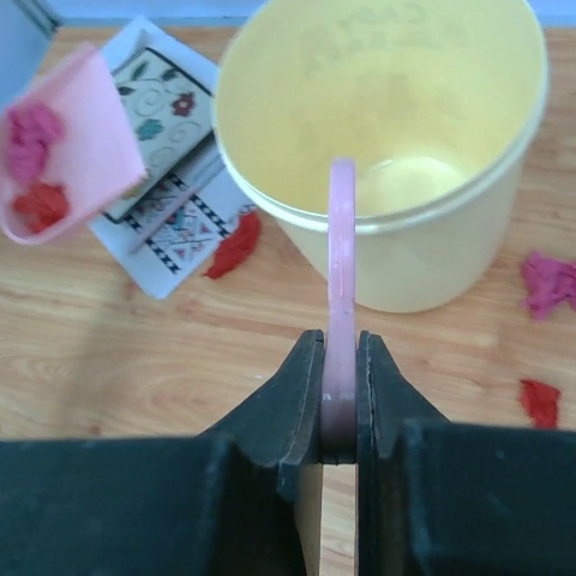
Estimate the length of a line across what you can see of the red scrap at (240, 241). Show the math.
True span ≈ 9.0 cm
Edges: (212, 278), (258, 218)
Span in pixels = √((258 - 212)² + (278 - 218)²) = 76 px
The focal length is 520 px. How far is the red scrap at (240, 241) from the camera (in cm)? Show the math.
Distance = focal length · true span / span in pixels = 520 · 9.0 / 76 = 61.6 cm
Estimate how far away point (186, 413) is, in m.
0.55
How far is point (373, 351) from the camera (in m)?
0.12
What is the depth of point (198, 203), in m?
0.65
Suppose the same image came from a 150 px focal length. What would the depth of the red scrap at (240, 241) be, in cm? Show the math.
Distance = focal length · true span / span in pixels = 150 · 9.0 / 76 = 17.8 cm
